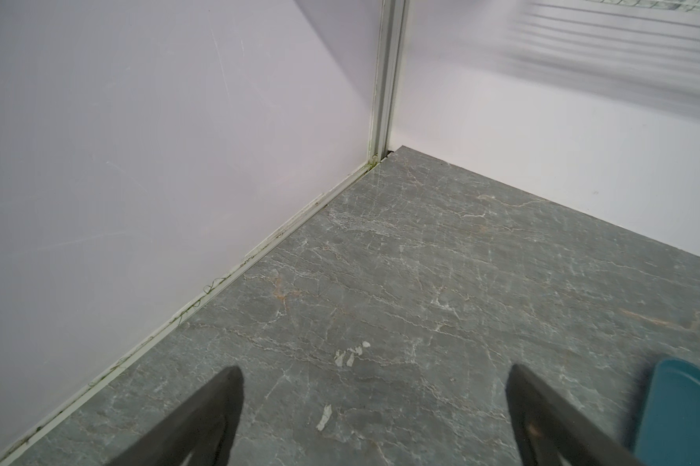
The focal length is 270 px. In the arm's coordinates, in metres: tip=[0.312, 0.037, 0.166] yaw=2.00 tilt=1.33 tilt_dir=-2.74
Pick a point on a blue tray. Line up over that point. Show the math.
Blue tray: pixel (670, 439)
Spot straight below the gripper: below the picture
Error right in the picture ≈ 0.276 m
Error up in the picture ≈ 0.024 m
Picture right, in the arm's axes = (cos(yaw), sin(yaw)) = (cos(2.00), sin(2.00)) = (-0.416, 0.909)
Picture up, in the arm's axes = (-sin(yaw), cos(yaw)) = (-0.909, -0.416)
Move = error right · picture right + error up · picture up = 0.276 · (-0.416, 0.909) + 0.024 · (-0.909, -0.416) = (-0.137, 0.241) m
New position = tip + move = (0.312, 0.037) + (-0.137, 0.241) = (0.175, 0.278) m
Length of the move = √((-0.137)² + 0.241²) = 0.277 m
Lined up before the move (within 0.02 m)? 0.277 ≥ 0.02, so no
